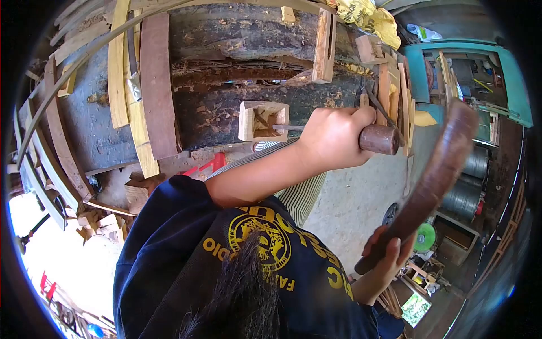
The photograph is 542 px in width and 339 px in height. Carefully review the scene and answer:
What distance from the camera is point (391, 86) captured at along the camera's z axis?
0.477m

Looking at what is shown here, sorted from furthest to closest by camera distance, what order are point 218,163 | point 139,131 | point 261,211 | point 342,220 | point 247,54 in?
point 342,220 → point 218,163 → point 247,54 → point 139,131 → point 261,211

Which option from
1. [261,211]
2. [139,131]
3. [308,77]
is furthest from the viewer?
[308,77]

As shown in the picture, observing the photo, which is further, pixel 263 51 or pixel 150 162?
pixel 263 51

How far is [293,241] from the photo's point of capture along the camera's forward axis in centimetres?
22.7

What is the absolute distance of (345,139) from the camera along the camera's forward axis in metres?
0.183

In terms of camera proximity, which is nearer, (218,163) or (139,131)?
(139,131)

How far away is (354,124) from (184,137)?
0.339m

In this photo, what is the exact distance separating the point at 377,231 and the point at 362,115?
191mm

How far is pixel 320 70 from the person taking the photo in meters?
0.382

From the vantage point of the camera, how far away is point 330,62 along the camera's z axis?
37.0 cm

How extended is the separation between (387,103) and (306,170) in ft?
1.672

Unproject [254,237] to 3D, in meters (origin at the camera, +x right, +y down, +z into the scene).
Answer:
(-0.022, 0.079, 0.192)

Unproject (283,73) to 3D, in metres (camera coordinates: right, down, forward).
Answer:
(0.041, -0.373, 0.593)

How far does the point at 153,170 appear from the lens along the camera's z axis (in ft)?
1.060

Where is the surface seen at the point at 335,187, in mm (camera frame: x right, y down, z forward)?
(549, 153, 1459)

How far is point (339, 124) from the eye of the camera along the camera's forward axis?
0.594 feet

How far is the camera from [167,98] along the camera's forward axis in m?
0.285

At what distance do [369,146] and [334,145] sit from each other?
1.68 inches

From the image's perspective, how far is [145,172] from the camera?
12.49 inches

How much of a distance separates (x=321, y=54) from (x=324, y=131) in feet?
1.052

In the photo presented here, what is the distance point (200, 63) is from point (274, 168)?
756mm

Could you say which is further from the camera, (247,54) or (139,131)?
(247,54)
